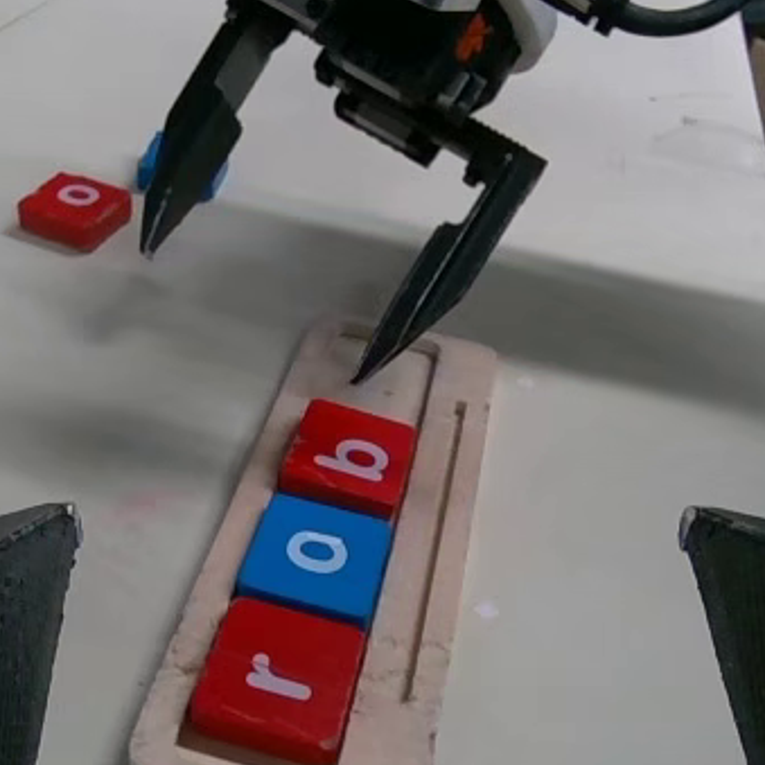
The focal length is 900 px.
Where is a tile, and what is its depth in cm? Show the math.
Position in the image: (283, 666)
Edge pixels: (206, 662), (350, 701)
Size in pixels = sqrt((350 - 206)^2 + (701 - 662)^2) = 149 px
Actual size ≈ 3.1 cm
Depth = focal length * actual size / size in pixels = 900 * 3.1 / 149 = 18.7 cm
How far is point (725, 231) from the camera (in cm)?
38.4
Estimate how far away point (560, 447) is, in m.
0.265
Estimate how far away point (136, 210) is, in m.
0.333
